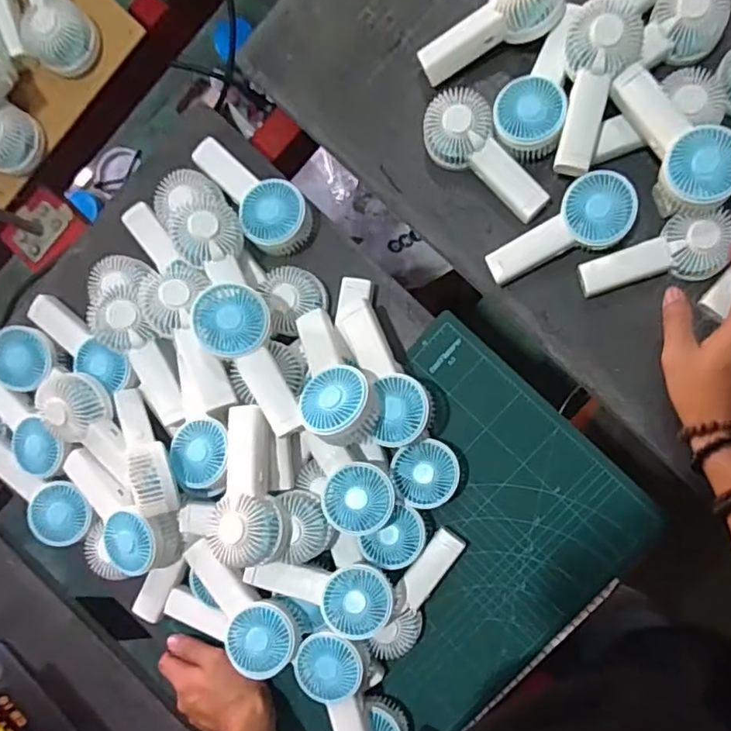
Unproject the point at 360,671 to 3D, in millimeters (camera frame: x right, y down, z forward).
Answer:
(-4, 277, 496)

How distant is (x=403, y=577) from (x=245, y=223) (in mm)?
372

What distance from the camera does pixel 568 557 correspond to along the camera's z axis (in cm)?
52.8

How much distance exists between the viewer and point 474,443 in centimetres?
56.0

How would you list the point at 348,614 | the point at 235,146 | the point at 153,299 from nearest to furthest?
the point at 348,614 → the point at 153,299 → the point at 235,146

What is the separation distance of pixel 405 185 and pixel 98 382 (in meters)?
0.359

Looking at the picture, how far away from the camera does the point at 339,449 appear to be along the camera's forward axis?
1.712 ft

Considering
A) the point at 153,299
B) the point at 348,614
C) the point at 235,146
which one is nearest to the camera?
the point at 348,614

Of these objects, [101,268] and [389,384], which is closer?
[389,384]

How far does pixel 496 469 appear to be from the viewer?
55.3 cm

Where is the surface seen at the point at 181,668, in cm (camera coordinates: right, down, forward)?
(-18.8, 31.4, 58.8)

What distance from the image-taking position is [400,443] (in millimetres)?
507

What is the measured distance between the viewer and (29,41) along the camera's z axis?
2.206 ft

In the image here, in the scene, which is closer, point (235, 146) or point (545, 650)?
point (545, 650)

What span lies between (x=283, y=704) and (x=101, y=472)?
0.982ft

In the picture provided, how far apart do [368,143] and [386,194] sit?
5.4cm

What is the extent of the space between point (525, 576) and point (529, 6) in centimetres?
52.6

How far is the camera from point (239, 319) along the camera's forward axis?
52.0 cm

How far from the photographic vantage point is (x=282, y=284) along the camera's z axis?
58.8 cm

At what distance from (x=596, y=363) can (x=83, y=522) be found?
541mm

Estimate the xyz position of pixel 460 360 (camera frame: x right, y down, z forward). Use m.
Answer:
(0.096, -0.002, 0.573)

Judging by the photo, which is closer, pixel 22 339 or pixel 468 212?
pixel 468 212

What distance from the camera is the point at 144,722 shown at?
0.623 m
